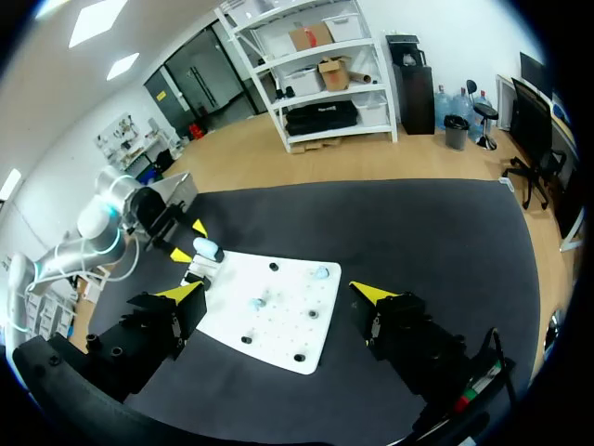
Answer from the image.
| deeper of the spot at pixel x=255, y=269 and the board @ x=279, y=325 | The spot at pixel x=255, y=269 |
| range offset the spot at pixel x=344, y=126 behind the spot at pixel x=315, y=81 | 0.35 meters |
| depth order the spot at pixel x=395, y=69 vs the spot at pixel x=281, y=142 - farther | The spot at pixel x=281, y=142 |
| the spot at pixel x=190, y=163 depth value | 3.17 meters |
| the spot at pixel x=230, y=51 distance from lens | 2.51 meters |
